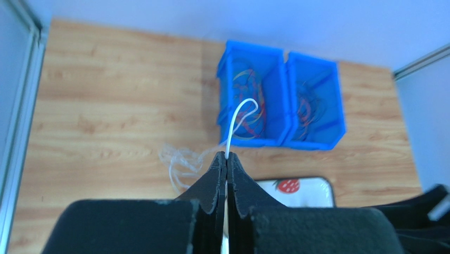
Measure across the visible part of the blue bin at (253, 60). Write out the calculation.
True span ≈ 25.1 cm
Edges: (254, 45), (254, 146)
Span in the image = 146 - 45 = 101 px
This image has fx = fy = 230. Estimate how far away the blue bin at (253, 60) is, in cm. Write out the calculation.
Depth = focal length × true span / span in the image = 230 × 25.1 / 101 = 57.2 cm
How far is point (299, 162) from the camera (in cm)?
64.2
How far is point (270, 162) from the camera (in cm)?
61.5
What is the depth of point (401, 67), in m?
0.87
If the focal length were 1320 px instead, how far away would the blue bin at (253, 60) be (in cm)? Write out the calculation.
Depth = focal length × true span / span in the image = 1320 × 25.1 / 101 = 328.0 cm
